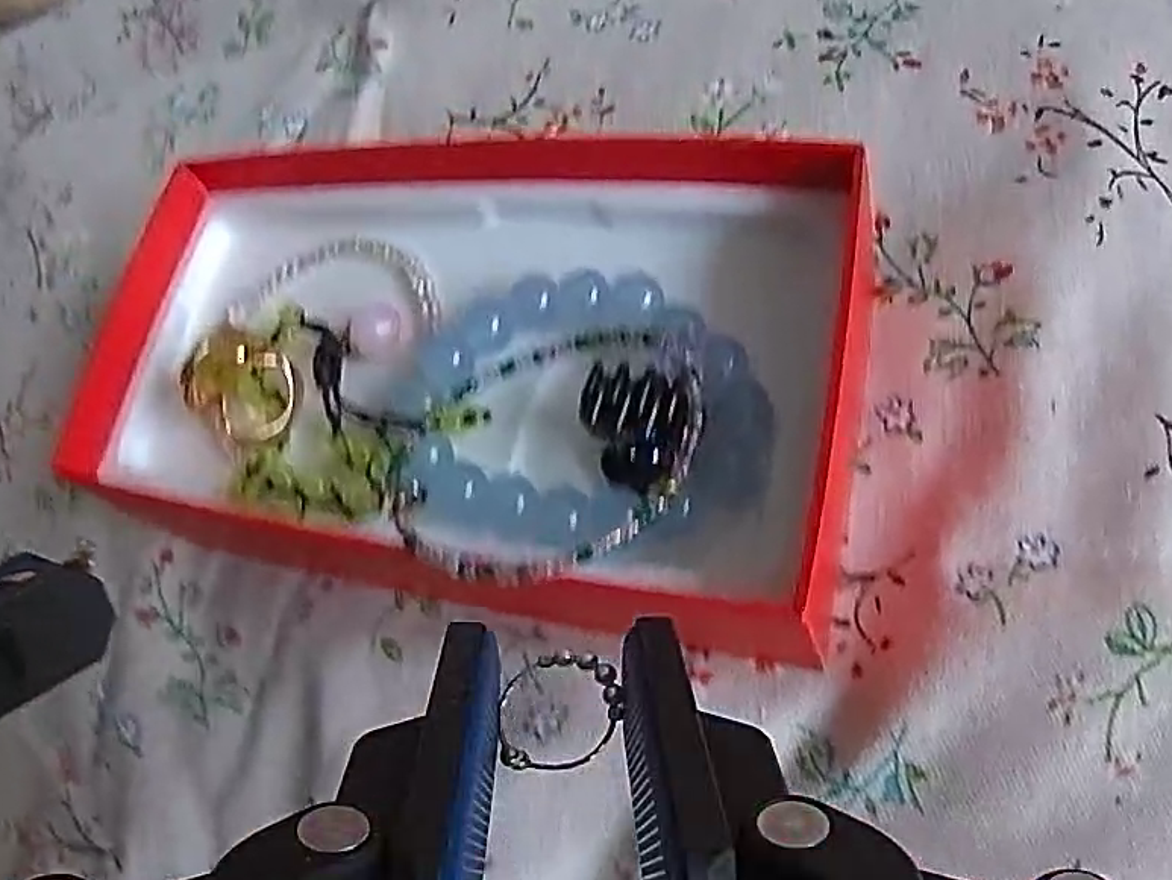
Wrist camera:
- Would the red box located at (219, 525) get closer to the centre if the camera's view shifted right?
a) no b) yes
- a
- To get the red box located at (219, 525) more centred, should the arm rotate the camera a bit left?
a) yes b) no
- a
